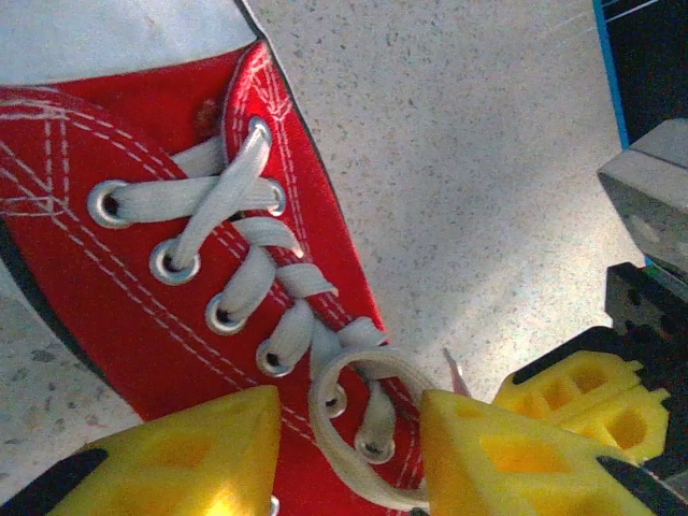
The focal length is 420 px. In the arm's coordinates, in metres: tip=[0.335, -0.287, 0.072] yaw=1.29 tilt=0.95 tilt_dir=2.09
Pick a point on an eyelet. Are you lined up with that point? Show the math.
Eyelet: at (101, 214)
Where the gripper would land if lowered vertically: (337, 408)
Gap right in the image ≈ -0.049 m
Gap up in the image ≈ 0.040 m
Image right, in the arm's axes = (cos(yaw), sin(yaw)) = (cos(1.29), sin(1.29)) = (0.277, 0.961)
Image up, in the arm's axes = (-sin(yaw), cos(yaw)) = (-0.961, 0.277)
Move = gap right × image right + gap up × image up = -0.049 × (0.277, 0.961) + 0.040 × (-0.961, 0.277) = (-0.052, -0.036) m
Target = tip + move = (0.335, -0.287) + (-0.052, -0.036) = (0.283, -0.323) m
Length of the move = √((-0.052)² + (-0.036)²) = 0.063 m
Lined up (within 0.02 m)? 0.063 ≥ 0.02, so no
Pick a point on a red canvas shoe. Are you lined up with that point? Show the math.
Red canvas shoe: at (177, 242)
Where the gripper would land if lowered vertically: (337, 408)
Gap right in the image ≈ -0.035 m
Gap up in the image ≈ 0.036 m
Image right, in the arm's axes = (cos(yaw), sin(yaw)) = (cos(1.29), sin(1.29)) = (0.277, 0.961)
Image up, in the arm's axes = (-sin(yaw), cos(yaw)) = (-0.961, 0.277)
Move = gap right × image right + gap up × image up = -0.035 × (0.277, 0.961) + 0.036 × (-0.961, 0.277) = (-0.044, -0.024) m
Target = tip + move = (0.335, -0.287) + (-0.044, -0.024) = (0.291, -0.311) m
Length of the move = √((-0.044)² + (-0.024)²) = 0.050 m
Lined up (within 0.02 m)? 0.050 ≥ 0.02, so no
